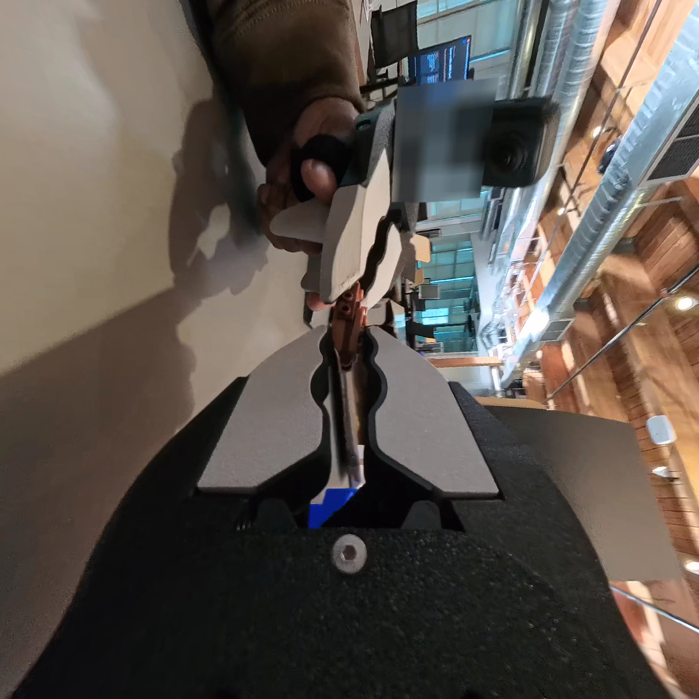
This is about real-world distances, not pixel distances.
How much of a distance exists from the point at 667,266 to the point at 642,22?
254.7 centimetres

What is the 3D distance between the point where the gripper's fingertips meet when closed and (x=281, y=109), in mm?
168

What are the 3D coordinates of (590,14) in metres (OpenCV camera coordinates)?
(2.555, -3.556, 3.112)

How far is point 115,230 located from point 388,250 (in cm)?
13.7

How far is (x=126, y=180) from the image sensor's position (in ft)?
0.439

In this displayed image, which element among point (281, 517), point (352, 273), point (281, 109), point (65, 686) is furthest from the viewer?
point (281, 109)

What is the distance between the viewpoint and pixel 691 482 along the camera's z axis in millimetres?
2504

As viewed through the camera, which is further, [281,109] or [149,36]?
[281,109]

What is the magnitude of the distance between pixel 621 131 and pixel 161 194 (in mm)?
5069

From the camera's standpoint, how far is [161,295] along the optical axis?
0.486 feet

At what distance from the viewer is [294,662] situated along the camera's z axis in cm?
3.9

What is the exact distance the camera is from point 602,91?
11.953 feet

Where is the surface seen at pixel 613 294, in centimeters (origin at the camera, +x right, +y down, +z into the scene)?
(305.0, -63.8, 339.1)

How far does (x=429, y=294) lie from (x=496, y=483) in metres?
4.818

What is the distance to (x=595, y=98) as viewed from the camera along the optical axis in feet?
12.462

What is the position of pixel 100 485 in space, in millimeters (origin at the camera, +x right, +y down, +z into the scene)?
(-99, 54, 116)

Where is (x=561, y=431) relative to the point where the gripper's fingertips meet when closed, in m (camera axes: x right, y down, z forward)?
(0.437, 0.177, 0.458)

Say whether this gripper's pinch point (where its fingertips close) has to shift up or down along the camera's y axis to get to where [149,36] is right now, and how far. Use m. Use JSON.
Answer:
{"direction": "up", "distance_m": 0.151}

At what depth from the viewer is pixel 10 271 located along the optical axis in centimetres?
9.4

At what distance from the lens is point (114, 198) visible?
5.03 inches

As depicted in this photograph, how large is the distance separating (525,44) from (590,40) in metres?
1.536

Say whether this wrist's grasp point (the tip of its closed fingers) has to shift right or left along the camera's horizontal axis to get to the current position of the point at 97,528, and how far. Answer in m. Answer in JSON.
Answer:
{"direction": "left", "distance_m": 0.098}

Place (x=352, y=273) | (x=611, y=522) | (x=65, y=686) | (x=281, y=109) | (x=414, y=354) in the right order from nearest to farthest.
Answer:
(x=65, y=686), (x=414, y=354), (x=352, y=273), (x=281, y=109), (x=611, y=522)

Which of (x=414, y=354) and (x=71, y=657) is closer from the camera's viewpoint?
(x=71, y=657)

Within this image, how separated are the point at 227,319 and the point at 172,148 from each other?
98 millimetres

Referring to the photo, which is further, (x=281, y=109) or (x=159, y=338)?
(x=281, y=109)

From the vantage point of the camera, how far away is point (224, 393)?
0.088m
